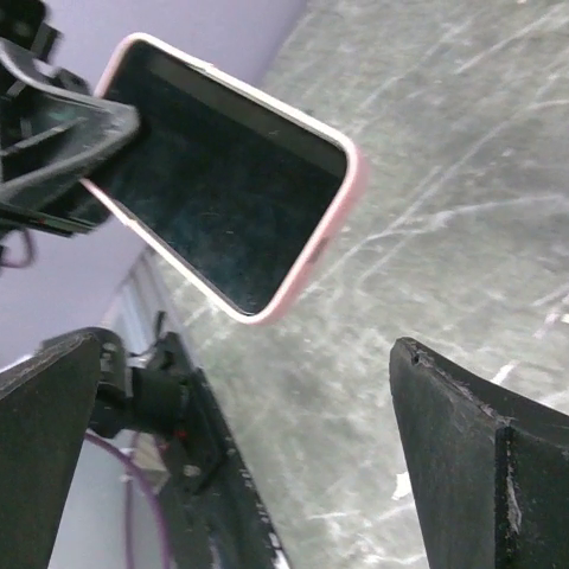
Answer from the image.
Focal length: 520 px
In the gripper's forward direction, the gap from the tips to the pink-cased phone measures 52 millimeters.
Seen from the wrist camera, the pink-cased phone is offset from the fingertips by 35 millimeters to the right.
